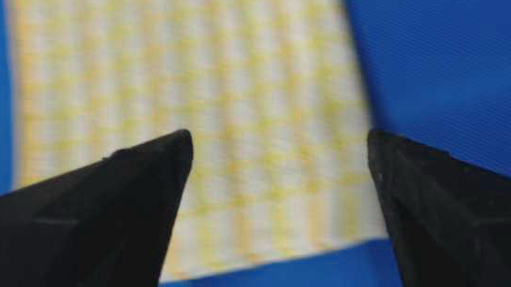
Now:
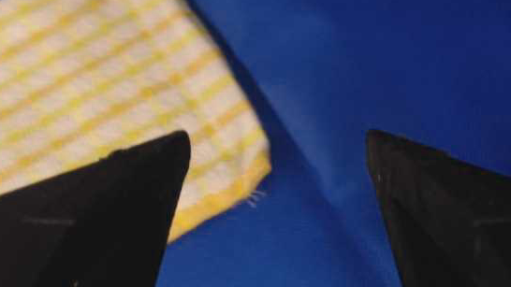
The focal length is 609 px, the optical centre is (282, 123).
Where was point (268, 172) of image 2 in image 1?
out of view
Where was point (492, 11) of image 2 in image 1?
out of view
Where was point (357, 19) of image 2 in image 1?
out of view
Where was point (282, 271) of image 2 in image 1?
out of view
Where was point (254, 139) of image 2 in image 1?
out of view
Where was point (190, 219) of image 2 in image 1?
out of view
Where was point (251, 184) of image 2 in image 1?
out of view
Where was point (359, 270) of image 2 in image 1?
out of view
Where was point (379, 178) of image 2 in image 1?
on the gripper
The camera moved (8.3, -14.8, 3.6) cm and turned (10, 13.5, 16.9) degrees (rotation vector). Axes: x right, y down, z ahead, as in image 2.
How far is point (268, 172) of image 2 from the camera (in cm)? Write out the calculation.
In image 1: out of view, so can't triangulate
Depth ≈ 23.6 cm
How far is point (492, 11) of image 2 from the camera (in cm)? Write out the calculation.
In image 1: out of view, so can't triangulate
Depth ≈ 27.0 cm
